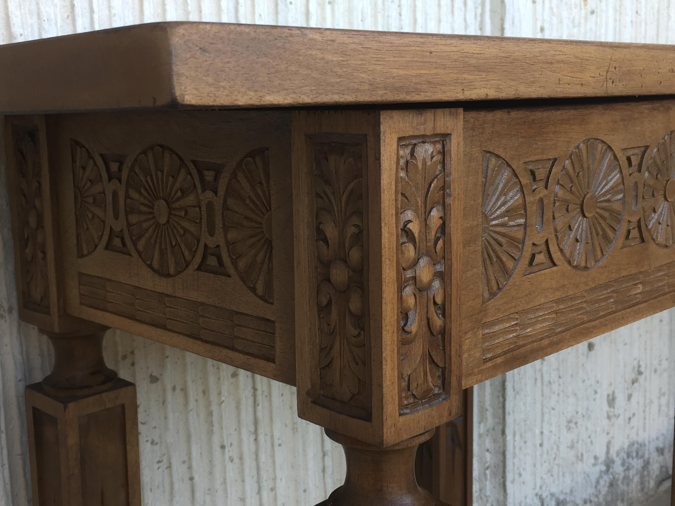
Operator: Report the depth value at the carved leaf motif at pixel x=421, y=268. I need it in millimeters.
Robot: 495 mm.
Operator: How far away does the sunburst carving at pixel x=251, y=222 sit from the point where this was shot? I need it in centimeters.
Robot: 55.5 cm.
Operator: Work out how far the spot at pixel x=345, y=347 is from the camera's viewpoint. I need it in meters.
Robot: 0.498 m.
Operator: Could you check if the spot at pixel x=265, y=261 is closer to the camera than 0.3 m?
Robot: Nope.
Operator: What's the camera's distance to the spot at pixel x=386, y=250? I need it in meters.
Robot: 0.476 m.
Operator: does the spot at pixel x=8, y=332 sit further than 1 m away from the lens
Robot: Nope.
